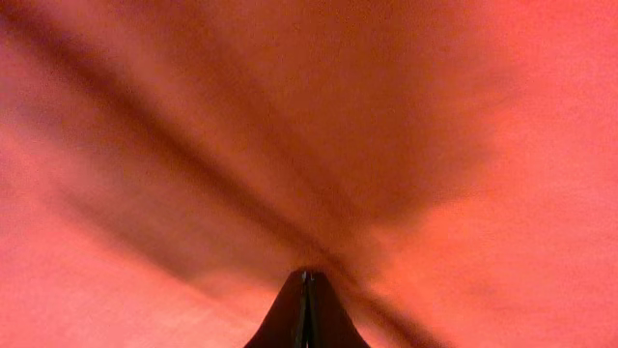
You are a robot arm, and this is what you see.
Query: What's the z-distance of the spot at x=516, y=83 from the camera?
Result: Approx. 9 centimetres
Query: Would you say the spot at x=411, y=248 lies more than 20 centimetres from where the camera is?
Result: No
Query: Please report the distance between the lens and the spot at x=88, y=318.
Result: Approx. 11 centimetres
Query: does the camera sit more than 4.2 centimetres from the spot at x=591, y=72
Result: Yes
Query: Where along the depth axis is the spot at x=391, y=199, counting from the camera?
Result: Approx. 10 centimetres
